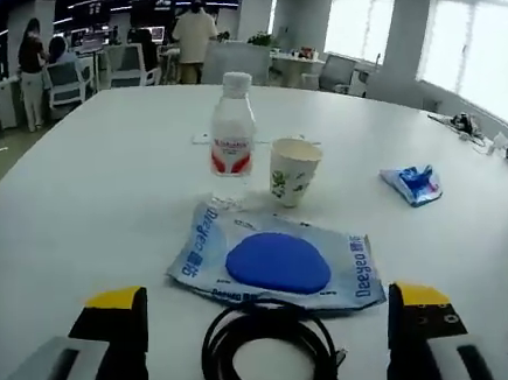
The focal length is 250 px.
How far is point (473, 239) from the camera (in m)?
0.324
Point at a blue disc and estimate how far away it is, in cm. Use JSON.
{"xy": [272, 261], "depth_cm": 25.1}
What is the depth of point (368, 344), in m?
0.184
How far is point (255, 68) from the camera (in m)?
1.567
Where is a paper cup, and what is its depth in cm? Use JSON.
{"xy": [292, 176], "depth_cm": 31.8}
